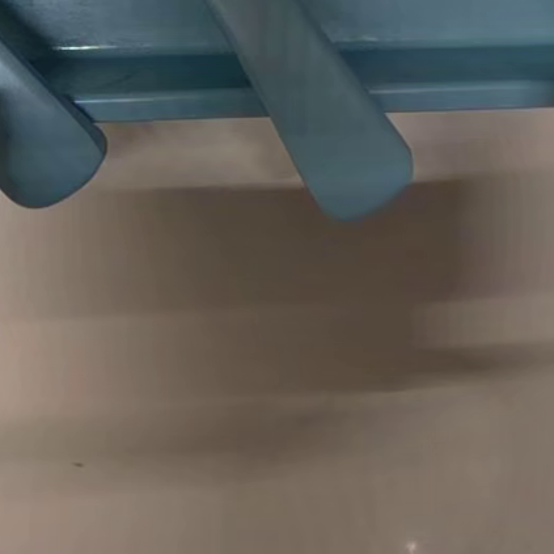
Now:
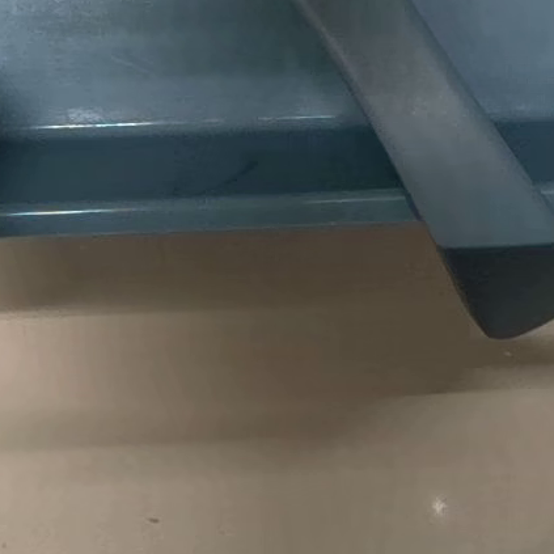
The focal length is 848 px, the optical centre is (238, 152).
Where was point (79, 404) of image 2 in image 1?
[26, 366]
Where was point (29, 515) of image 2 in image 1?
out of view
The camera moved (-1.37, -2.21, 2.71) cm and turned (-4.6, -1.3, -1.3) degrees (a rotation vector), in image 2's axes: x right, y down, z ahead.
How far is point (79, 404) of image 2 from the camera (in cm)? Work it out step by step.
In image 1: (26, 366)
Lens distortion: small
Without the rotation = (26, 366) rotated by (4.6, 1.3, 1.3) degrees = (46, 289)
Disparity in y = 289 - 404 = -115 px
Pixels from centre = 289 - 152 = 137 px
Depth = (focal length * move down - pixels from centre * move ahead) / disparity = (848 * (-2.21) - 137 * 2.71) / (-115) = (-1874.08 - 371.27) / (-115) = -2245.35 / (-115) = 19.5 cm
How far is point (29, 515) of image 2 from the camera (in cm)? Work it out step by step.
In image 1: out of view, so can't triangulate
Estimated depth ≈ 20.8 cm
